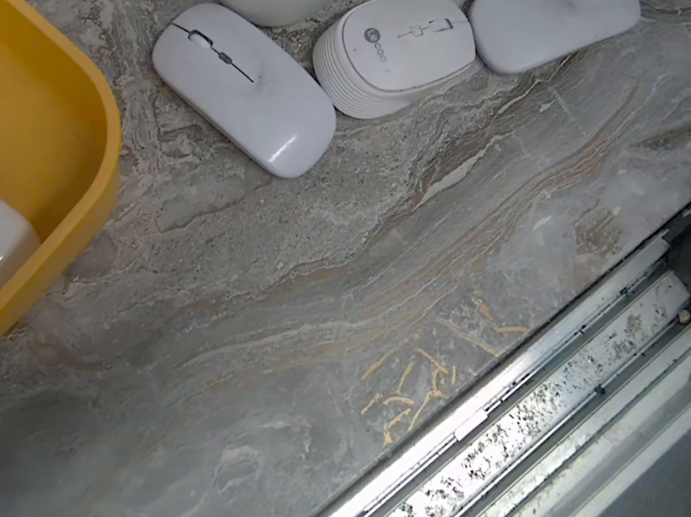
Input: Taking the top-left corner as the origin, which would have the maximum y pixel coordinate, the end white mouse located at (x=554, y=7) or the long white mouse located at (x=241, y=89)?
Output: the long white mouse
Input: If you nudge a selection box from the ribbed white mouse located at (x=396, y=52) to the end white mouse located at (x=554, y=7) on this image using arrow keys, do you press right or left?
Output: right
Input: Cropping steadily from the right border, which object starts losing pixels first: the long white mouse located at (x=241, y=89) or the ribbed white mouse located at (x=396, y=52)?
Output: the ribbed white mouse
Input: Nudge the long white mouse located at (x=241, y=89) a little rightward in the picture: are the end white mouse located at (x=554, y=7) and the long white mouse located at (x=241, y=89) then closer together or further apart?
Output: closer together
